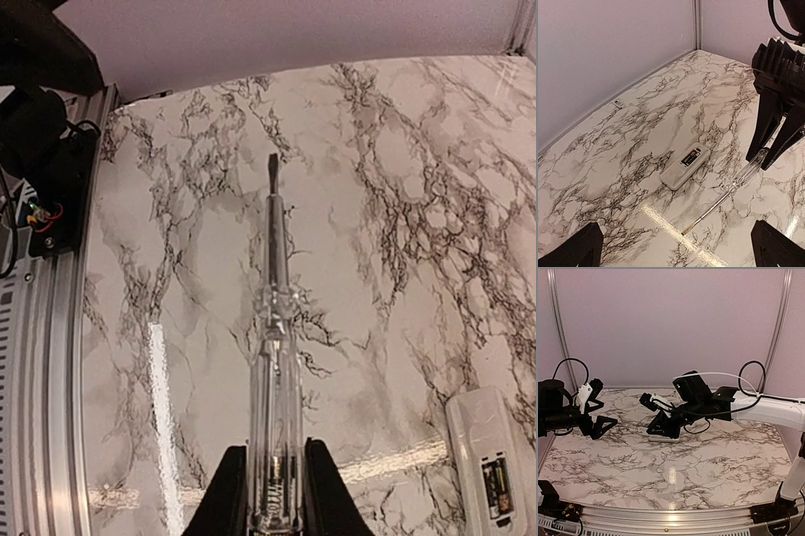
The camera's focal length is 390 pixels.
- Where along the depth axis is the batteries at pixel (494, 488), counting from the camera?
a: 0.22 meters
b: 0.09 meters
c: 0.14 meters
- a: 0.22 meters
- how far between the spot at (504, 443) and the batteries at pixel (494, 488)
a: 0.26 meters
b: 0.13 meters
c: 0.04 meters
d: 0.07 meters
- c: 0.04 meters
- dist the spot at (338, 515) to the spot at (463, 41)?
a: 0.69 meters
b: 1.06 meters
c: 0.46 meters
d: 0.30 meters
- a: 0.69 meters
